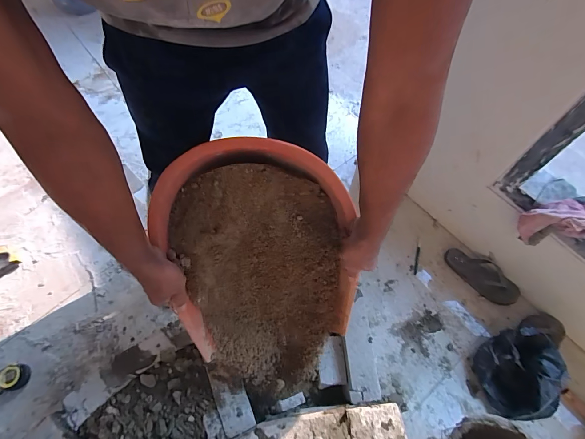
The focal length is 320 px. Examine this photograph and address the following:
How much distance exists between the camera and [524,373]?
0.88 m

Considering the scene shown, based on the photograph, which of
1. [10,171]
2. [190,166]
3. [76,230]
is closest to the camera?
[190,166]

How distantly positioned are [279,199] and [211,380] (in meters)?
0.52

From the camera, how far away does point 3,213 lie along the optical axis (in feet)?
3.75

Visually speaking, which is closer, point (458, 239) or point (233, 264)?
point (233, 264)

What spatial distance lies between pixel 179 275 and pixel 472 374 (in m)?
0.93

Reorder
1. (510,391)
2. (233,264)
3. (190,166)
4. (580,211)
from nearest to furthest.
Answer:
(190,166), (233,264), (580,211), (510,391)

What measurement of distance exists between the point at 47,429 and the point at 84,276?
18.11 inches

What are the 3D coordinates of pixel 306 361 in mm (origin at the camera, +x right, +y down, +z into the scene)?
(33, 341, 759)

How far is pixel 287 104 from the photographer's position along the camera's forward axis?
2.099 ft

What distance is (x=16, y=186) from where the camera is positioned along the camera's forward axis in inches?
48.10

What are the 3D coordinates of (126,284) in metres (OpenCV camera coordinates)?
(-0.561, 0.218, 1.067)

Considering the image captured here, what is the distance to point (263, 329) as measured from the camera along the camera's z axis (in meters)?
0.72

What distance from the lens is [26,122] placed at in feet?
1.03

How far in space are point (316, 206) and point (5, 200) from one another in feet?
4.09

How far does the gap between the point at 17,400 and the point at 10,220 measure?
1.978ft

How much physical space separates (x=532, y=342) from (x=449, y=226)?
0.44 m

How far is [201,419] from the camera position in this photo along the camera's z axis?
77.1 cm

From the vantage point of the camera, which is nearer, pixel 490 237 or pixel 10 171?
pixel 490 237

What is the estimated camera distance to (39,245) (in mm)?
1086

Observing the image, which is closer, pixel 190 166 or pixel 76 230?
pixel 190 166

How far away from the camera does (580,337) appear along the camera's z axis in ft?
3.20

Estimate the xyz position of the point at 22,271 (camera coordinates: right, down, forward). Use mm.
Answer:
(-879, 169, 1033)
